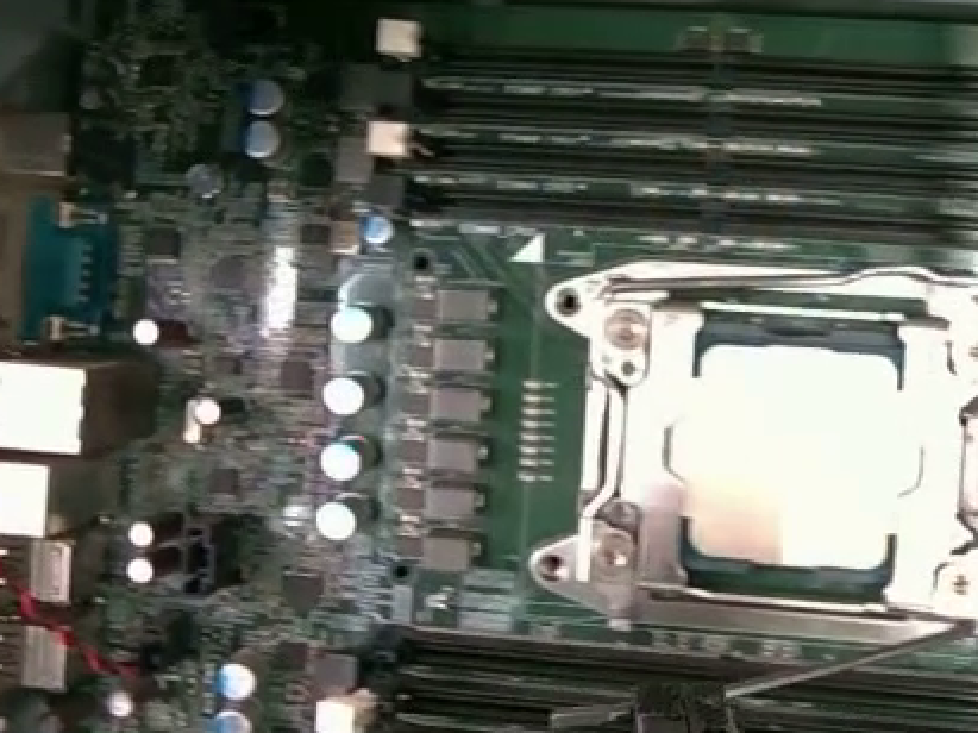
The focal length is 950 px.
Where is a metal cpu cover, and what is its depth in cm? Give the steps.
Pixel: (788, 420)
Opposite edges: (780, 634), (803, 271)
Apparent size = sqrt((803 - 780)**2 + (634 - 271)**2) = 364 px
True size ~ 7.4 cm
Distance from the camera = focal length * true size / apparent size = 950 * 7.4 / 364 = 19.3 cm
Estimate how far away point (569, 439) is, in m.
0.20
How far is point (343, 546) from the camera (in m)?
0.20
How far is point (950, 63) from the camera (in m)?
0.19
